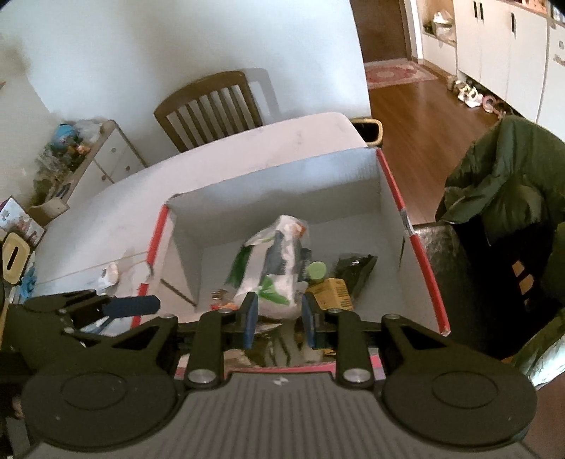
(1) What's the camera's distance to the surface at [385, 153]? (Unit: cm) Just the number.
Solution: 149.5
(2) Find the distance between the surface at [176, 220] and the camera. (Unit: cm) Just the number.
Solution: 34.2
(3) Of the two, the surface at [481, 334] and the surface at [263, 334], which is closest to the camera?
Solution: surface at [263, 334]
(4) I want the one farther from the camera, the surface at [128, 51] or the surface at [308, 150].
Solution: surface at [128, 51]
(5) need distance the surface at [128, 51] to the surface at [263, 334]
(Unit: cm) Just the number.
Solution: 130.3
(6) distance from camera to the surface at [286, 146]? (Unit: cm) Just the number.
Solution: 49.7
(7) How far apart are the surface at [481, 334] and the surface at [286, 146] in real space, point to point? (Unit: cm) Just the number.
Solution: 61.1
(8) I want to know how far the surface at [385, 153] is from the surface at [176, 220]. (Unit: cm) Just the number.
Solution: 148.4
